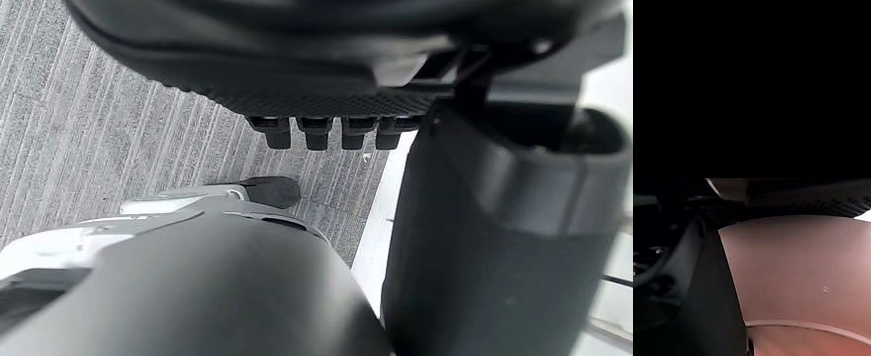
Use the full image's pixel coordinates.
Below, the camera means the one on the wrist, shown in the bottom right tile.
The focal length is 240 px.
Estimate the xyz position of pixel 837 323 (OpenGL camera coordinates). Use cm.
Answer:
(3.3, -2.2, -8.8)

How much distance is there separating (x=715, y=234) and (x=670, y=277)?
0.077 ft

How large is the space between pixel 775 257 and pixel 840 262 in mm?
25

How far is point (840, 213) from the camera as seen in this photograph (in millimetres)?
82

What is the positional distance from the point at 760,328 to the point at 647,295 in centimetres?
7.0

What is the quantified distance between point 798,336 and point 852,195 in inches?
2.91

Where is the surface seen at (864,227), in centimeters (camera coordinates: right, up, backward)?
(4.2, 1.5, -8.7)

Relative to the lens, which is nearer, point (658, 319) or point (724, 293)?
point (658, 319)

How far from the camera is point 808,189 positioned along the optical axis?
0.061m

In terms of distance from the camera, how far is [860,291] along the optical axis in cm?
8.8

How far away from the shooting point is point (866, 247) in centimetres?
8.7

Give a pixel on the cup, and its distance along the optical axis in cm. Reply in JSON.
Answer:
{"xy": [860, 313], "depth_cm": 8.8}

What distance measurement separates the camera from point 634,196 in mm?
55

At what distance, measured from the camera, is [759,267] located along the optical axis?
0.310 feet

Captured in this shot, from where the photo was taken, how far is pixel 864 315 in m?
0.088

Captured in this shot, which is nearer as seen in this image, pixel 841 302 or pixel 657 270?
pixel 657 270

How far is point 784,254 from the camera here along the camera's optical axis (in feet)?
0.303
